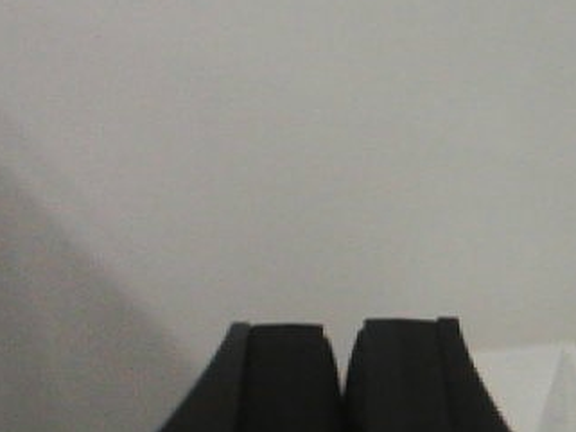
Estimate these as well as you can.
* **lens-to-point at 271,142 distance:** 84cm
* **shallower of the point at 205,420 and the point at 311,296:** the point at 205,420
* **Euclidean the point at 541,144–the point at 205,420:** 77cm
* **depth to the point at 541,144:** 82cm
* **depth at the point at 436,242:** 84cm
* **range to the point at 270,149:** 84cm
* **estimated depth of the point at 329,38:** 82cm
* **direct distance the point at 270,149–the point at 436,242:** 18cm
